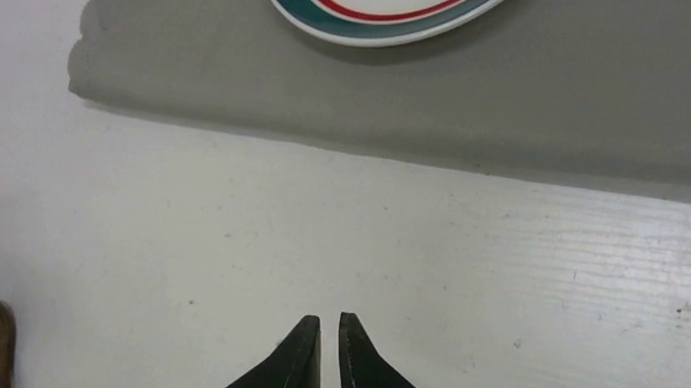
* **the plate at 360,5 left-right relation to gripper:** right
* **forward reach from the fingertips to the plate at 360,5:** 21.0 cm
